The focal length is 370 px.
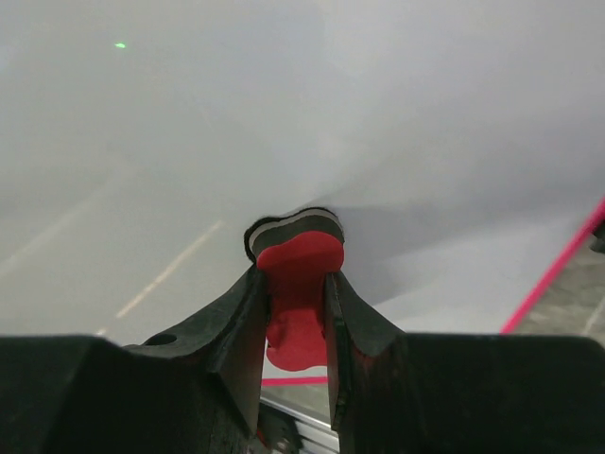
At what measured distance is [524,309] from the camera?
19.1cm

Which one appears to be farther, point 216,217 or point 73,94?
point 216,217

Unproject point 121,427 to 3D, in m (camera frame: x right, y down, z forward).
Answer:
(-0.021, 0.022, 0.041)

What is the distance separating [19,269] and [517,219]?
20.1 centimetres

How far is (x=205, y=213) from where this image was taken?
0.132 metres

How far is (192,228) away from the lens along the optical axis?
0.136 m

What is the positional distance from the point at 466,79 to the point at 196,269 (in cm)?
11.7

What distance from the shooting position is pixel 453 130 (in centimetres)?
12.0

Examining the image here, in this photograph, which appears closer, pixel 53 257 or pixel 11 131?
pixel 11 131

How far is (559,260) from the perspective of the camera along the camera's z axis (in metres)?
0.168

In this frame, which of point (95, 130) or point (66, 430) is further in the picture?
point (95, 130)

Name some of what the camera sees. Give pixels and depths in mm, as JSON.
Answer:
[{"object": "red eraser", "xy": [301, 253], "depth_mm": 127}]

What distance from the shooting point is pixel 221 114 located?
11.0 cm

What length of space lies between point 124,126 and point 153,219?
36 mm

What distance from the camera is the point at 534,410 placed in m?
0.030

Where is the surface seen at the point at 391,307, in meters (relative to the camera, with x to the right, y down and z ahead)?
(0.039, 0.039, 0.176)

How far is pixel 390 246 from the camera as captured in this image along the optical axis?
150 mm

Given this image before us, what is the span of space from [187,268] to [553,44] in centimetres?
14.4
